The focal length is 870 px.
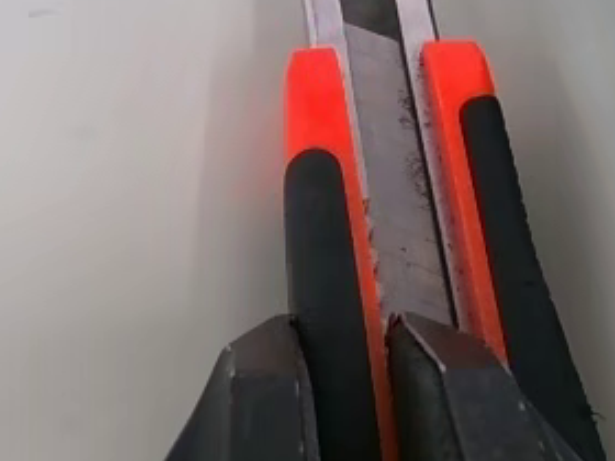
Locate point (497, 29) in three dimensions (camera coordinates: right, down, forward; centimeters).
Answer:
(2.8, -3.0, 13.3)

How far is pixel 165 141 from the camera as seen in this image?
0.125 meters

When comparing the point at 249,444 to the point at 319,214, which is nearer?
the point at 249,444

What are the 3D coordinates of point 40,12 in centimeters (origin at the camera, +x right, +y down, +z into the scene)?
(-4.2, -3.4, 13.7)

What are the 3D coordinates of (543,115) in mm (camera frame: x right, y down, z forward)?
(33, -16, 126)

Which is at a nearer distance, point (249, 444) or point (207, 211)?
point (249, 444)

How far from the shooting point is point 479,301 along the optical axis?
96mm

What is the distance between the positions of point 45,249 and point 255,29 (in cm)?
4.7

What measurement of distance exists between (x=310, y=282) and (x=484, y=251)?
20 mm

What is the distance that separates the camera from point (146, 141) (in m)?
0.125

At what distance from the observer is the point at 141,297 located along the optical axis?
11.4 centimetres

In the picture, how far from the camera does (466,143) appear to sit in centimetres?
10.8

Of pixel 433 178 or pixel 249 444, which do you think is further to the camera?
pixel 433 178

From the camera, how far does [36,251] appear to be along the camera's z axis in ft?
0.386

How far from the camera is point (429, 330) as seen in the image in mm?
90

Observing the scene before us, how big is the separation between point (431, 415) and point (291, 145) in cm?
4.9

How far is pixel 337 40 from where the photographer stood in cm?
12.4

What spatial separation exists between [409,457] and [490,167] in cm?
4.0

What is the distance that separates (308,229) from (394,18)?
0.130 feet

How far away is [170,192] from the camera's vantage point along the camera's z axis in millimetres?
121
